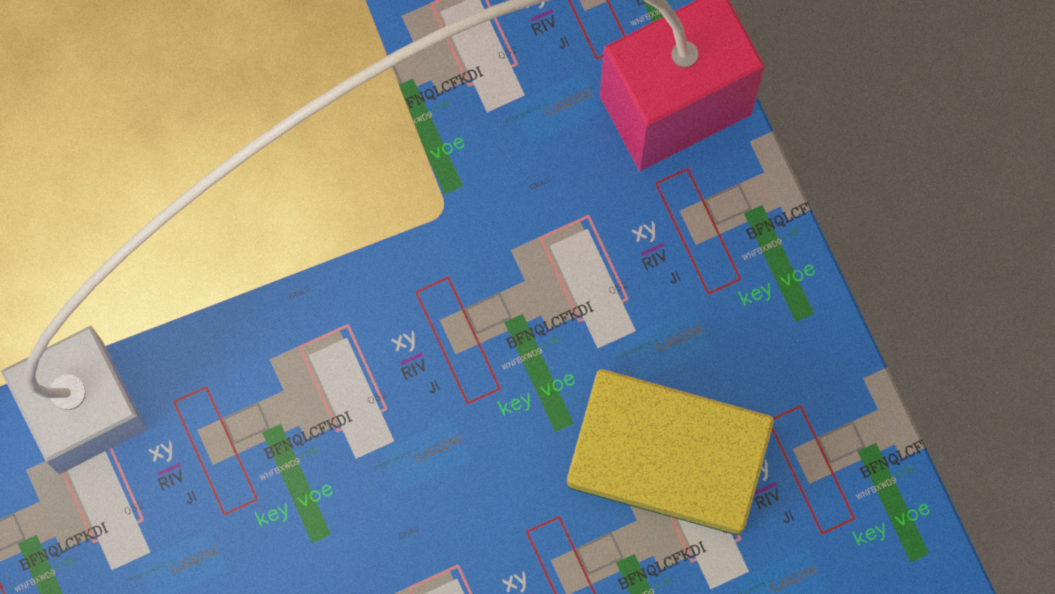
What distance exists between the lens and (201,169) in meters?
2.351

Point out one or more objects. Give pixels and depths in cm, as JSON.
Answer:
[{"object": "sponge", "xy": [670, 452], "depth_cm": 229.0}]

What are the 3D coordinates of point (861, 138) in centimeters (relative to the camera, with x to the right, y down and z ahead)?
(28.9, -13.7, 327.1)

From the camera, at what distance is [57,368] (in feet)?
7.423

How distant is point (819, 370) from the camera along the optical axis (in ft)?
7.648

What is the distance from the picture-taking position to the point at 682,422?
2.293 metres

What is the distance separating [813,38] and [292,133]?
101.8 centimetres

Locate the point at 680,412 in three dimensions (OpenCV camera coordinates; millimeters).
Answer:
(92, 70, 2293)

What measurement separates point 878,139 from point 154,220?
4.485 ft

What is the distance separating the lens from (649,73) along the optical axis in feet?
7.274

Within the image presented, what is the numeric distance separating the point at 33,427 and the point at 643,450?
36.6cm

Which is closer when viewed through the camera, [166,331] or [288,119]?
[288,119]

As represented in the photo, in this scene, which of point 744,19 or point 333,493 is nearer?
point 333,493

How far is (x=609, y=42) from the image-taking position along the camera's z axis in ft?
7.757

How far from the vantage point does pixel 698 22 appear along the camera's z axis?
2.222 m

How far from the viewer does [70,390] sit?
88.79 inches
